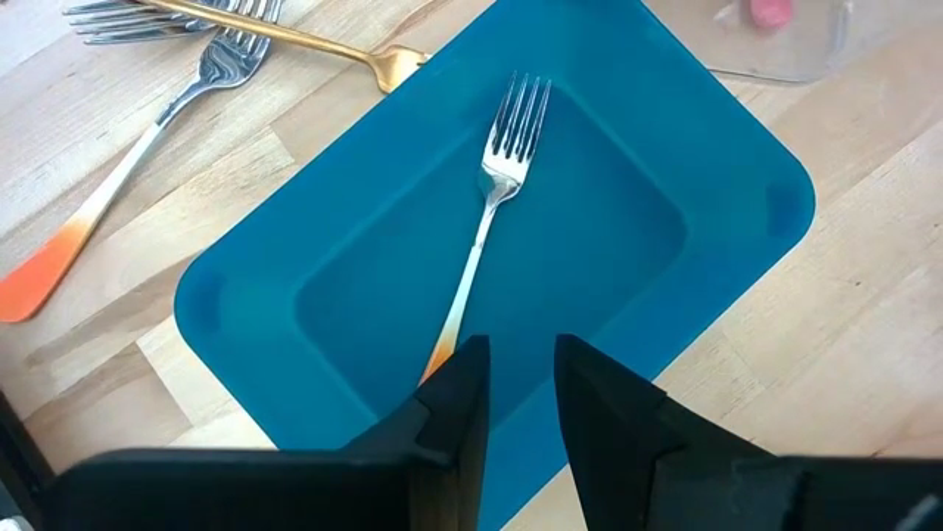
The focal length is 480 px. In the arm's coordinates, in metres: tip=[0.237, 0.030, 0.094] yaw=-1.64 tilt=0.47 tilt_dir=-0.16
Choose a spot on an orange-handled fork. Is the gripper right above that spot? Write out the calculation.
Orange-handled fork: pixel (486, 221)
Where the gripper would land: (489, 340)
Error right in the image ≈ -0.001 m
Error up in the image ≈ 0.053 m
Image right, in the arm's axes = (cos(yaw), sin(yaw)) = (cos(-1.64), sin(-1.64)) = (-0.069, -0.998)
Image up, in the arm's axes = (-sin(yaw), cos(yaw)) = (0.998, -0.069)
Move = error right × image right + error up × image up = -0.001 × (-0.069, -0.998) + 0.053 × (0.998, -0.069) = (0.053, -0.003) m
Goal = tip + move = (0.237, 0.030) + (0.053, -0.003) = (0.290, 0.027) m
Length of the move = √(0.053² + (-0.003)²) = 0.053 m
Lined up (within 0.02 m)? 0.053 ≥ 0.02, so no
